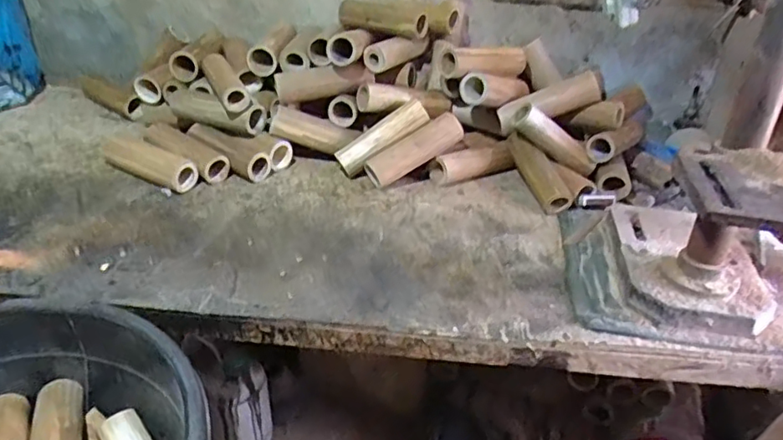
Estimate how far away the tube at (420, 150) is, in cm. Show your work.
Edges: (370, 178), (460, 122)
True size ~ 18.6 cm
Size in the image = sqrt((460 - 370)**2 + (178 - 122)**2) = 106 px
Focal length ~ 580 px
Depth = focal length * true size / size in the image = 580 * 18.6 / 106 = 101.8 cm
